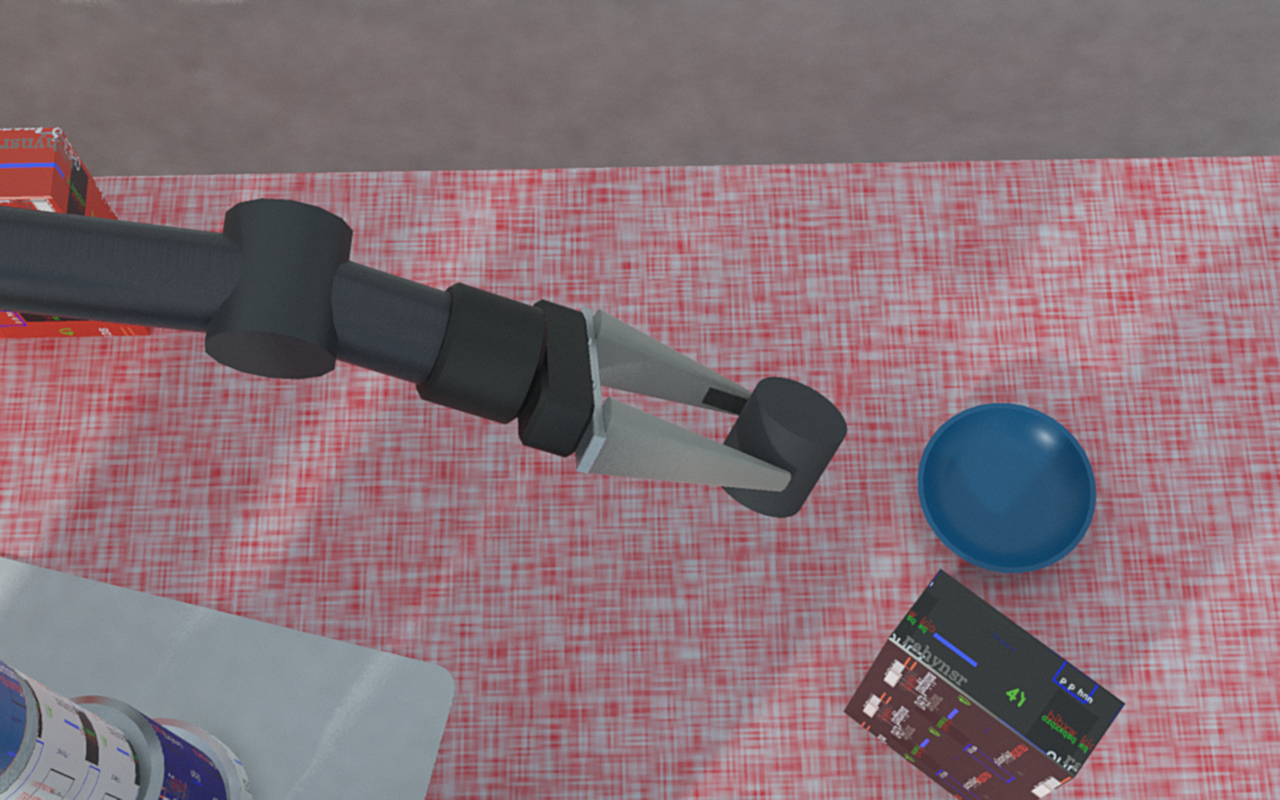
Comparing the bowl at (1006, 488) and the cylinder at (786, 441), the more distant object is the bowl.
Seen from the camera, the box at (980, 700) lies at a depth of 696 mm.
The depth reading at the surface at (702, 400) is 823 mm.
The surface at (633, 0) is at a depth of 1128 mm.
